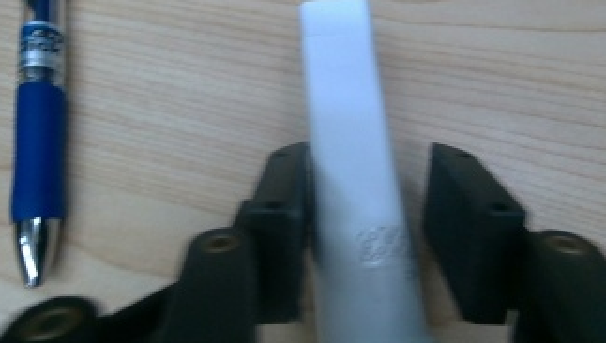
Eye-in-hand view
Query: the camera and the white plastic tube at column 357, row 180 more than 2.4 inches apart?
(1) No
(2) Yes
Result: (2)
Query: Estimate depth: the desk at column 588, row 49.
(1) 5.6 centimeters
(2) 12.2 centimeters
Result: (2)
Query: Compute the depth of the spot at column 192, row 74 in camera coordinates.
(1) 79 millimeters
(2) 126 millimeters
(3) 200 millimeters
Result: (2)
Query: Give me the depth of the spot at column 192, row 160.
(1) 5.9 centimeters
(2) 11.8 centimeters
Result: (2)
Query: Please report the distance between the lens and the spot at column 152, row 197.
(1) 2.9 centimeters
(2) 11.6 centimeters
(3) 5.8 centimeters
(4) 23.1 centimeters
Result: (2)
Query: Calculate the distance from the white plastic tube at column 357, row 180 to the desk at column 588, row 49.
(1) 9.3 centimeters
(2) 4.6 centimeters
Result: (1)
